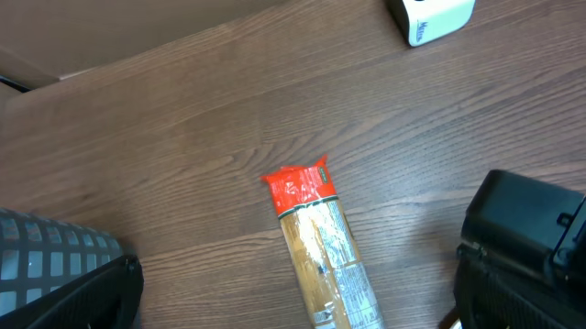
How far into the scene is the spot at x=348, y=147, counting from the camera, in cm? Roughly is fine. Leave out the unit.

42

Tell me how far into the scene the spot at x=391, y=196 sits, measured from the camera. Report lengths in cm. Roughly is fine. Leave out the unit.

39

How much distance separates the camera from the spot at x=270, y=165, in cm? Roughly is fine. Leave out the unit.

44

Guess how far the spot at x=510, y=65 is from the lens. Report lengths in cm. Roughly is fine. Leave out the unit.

40

